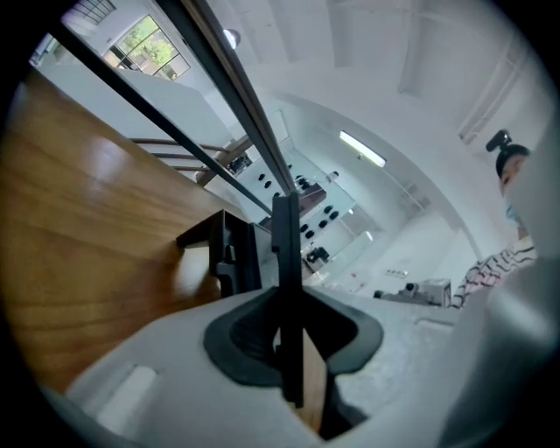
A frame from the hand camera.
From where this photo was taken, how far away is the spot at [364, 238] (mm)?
3313 mm.
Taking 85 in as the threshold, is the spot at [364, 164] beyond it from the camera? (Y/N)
Y.
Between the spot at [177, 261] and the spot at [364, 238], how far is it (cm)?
394.7 cm.
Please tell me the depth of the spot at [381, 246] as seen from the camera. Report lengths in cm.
280.4 cm.
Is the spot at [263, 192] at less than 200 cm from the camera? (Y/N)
N.
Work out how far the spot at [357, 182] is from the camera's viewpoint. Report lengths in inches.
123.9 in.
